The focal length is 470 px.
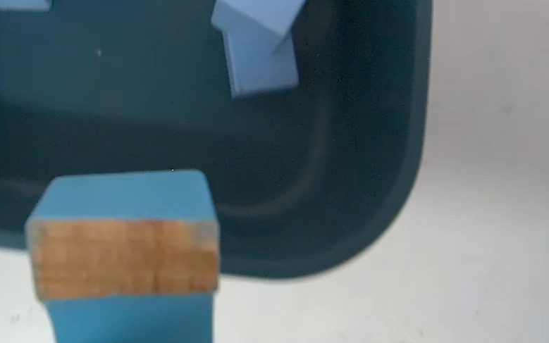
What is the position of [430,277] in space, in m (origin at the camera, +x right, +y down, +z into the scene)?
(0.066, 0.043, 0.246)

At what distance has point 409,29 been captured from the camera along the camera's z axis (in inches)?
7.20

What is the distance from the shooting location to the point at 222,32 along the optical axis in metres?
0.224

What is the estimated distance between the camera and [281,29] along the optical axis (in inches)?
7.36

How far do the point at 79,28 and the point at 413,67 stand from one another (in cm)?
14.3

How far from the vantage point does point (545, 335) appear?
25.8cm

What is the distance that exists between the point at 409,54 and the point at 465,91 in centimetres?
8.4

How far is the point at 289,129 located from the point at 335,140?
2.1 cm

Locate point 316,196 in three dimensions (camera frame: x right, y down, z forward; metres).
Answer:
(0.016, 0.010, 0.224)

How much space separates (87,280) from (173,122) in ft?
0.501

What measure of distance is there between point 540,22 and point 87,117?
0.724 feet

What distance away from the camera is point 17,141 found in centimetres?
20.0

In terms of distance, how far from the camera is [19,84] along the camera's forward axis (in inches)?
7.89

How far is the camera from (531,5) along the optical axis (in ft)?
0.866

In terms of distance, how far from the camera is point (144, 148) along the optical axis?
214 mm

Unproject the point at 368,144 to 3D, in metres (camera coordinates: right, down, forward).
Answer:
(0.033, -0.011, 0.198)

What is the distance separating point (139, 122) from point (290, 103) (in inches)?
2.79

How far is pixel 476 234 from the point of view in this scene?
9.93 inches
